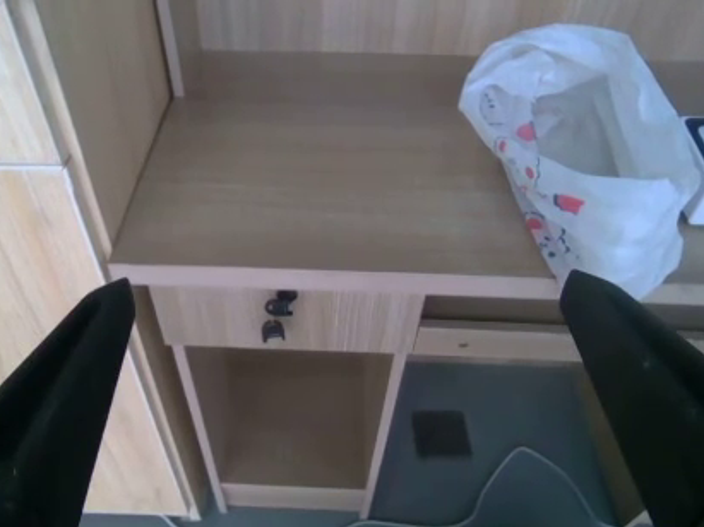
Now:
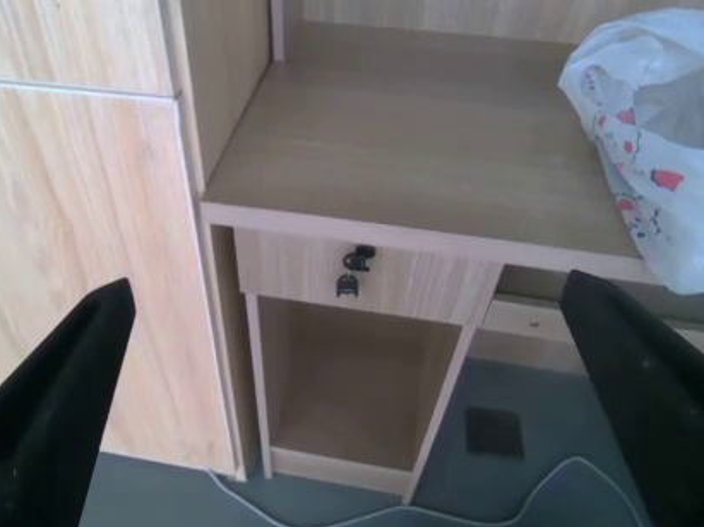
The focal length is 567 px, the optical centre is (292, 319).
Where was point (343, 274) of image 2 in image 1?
[267, 320]
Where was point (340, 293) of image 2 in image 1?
[266, 338]
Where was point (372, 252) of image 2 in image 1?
[294, 295]
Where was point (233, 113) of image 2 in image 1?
[135, 162]
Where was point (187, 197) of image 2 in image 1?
[93, 261]
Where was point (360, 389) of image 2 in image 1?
[305, 410]
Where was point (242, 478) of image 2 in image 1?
[196, 517]
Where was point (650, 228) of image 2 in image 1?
[559, 247]
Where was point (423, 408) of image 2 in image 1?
[368, 425]
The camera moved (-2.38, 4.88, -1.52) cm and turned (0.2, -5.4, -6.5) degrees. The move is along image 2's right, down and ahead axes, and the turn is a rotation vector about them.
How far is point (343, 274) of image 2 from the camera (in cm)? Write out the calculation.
Same point in image 1: (267, 320)
Lens distortion: small
With the camera's turn undone = (267, 320) rotated by (-0.2, 5.4, 6.5) degrees = (320, 322)
Disparity in y = 322 - 274 = 48 px
Pixels from centre = 322 - 319 = 3 px
Depth = (focal length · move down - pixels from centre · move ahead) / disparity = (567 · 4.88 - 3 · (-1.52)) / 48 = (2766.96 - (-4.56)) / 48 = 2771.52 / 48 = 57.7 cm
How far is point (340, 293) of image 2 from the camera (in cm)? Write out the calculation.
Same point in image 1: (266, 338)
Lens distortion: small
With the camera's turn undone = (266, 338) rotated by (-0.2, 5.4, 6.5) degrees = (317, 340)
Disparity in y = 340 - 293 = 47 px
Pixels from centre = 340 - 319 = 21 px
Depth = (focal length · move down - pixels from centre · move ahead) / disparity = (567 · 4.88 - 21 · (-1.52)) / 47 = (2766.96 - (-31.92)) / 47 = 2798.88 / 47 = 59.6 cm
